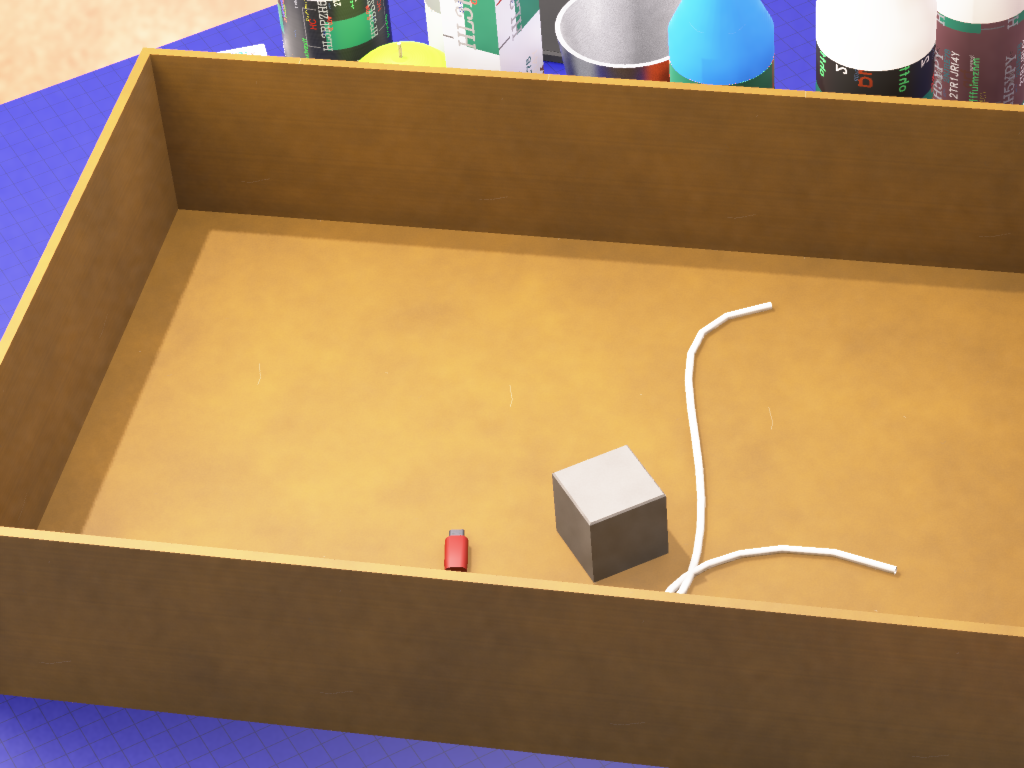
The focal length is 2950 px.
Quick sanity check: the plug at (456,551) more than 3.5 metres out from the camera? (yes/no)
Answer:
No.
For this image, determine the depth of the block at (610,513). (Unit: metres) Answer in a sentence.
Answer:
The estimated depth of the block at (610,513) from the camera is 1.52 metres.
I want to know how far the block at (610,513) is from the plug at (456,551). (Unit: metres) Answer in a sentence.
Answer:
The block at (610,513) and the plug at (456,551) are 0.09 metres apart.
Which is nearest the camera out of the spot at (254,5) and the spot at (799,380)? Answer in a sentence.
Answer:
When the spot at (254,5) and the spot at (799,380) are compared by distance to the camera, the closer is the spot at (799,380).
camera to the spot at (858,529) distance pls
(Unit: metres) Answer in a sentence.
Answer:
From where the picture was taken, the spot at (858,529) is about 1.57 metres away.
From where this photo was taken, how far away is the spot at (1010,464), in metres? Use a full sentence.
Answer:
The camera's distance to the spot at (1010,464) comes out to 1.59 metres.
How far from the camera would you say the spot at (418,491) is, in metres? Answer in a sentence.
Answer:
The camera sees the spot at (418,491) at a depth of 1.61 metres.
Depth estimate for the spot at (894,90), please. (Unit: metres) Answer in a sentence.
Answer:
From the lens, the spot at (894,90) is about 1.67 metres away.
